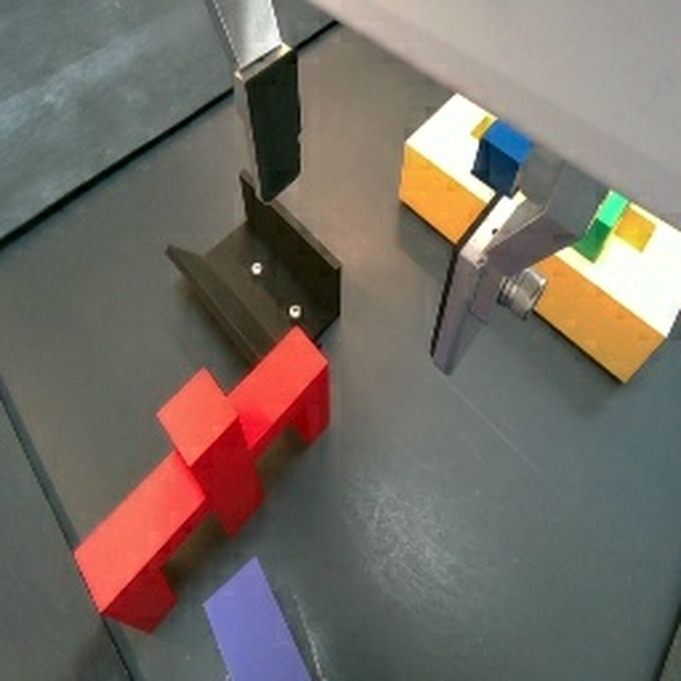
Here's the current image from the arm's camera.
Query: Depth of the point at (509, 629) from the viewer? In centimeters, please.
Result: Looking through the camera, the point at (509, 629) is about 25.7 cm away.
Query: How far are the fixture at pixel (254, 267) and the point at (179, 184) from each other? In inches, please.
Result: The distance from the fixture at pixel (254, 267) to the point at (179, 184) is 5.3 in.
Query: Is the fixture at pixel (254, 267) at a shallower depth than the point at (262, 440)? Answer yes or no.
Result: no
